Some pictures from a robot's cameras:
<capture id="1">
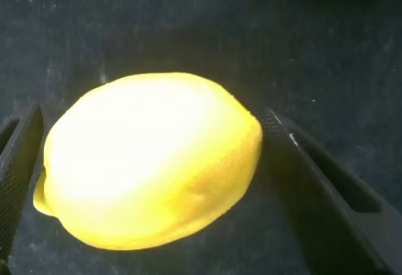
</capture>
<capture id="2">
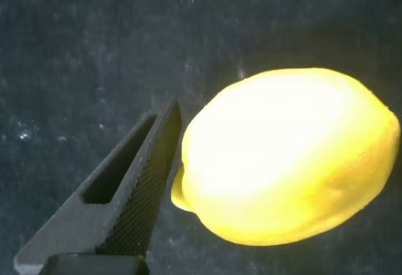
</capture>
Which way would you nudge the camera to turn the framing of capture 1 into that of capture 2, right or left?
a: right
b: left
b

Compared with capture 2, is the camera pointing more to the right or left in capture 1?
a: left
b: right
b

